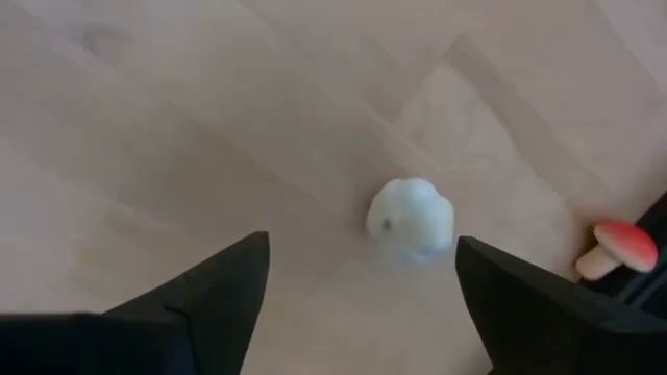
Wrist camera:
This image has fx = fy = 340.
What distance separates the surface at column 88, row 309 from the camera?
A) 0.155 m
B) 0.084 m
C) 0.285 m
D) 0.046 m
A
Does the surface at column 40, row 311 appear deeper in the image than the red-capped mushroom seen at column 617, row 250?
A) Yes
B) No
B
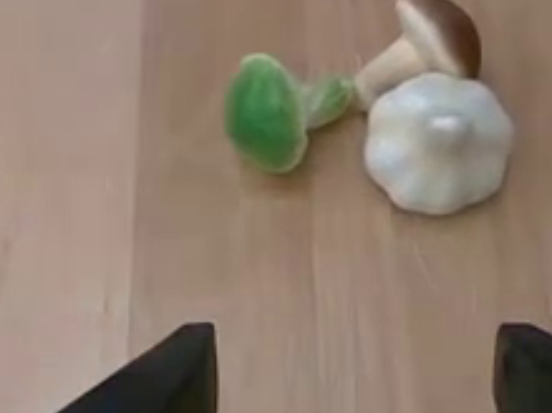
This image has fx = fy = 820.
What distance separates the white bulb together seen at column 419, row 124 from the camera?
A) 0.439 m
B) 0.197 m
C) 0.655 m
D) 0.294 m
B
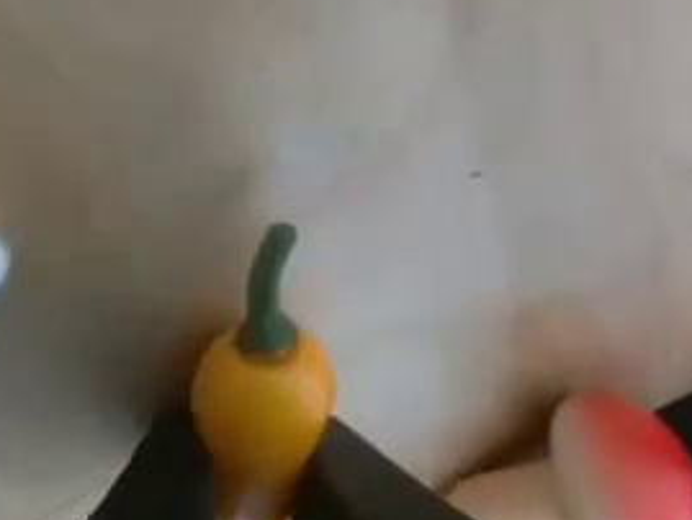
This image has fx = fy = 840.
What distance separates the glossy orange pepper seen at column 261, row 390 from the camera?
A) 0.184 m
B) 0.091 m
B
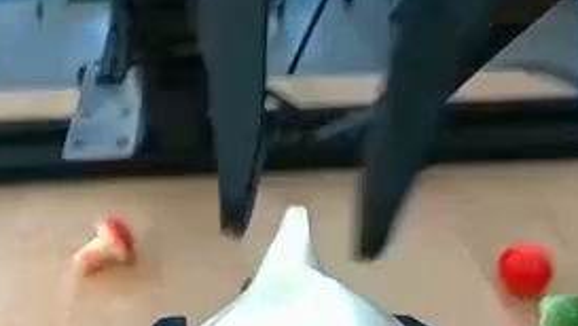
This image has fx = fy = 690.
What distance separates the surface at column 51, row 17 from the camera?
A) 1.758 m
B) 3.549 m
B
